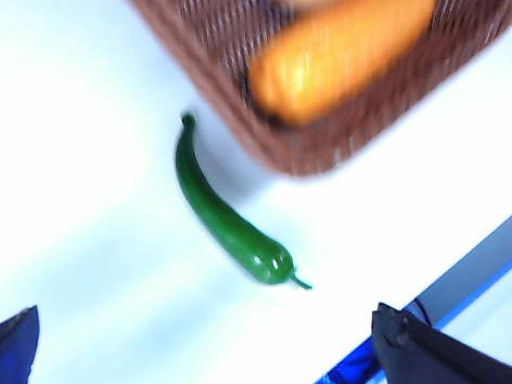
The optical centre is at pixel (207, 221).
Question: With axes x right, y down, z forward, give the vector in inches that goes from the camera to the corn.
Answer: (2.7, -3.8, 11.4)

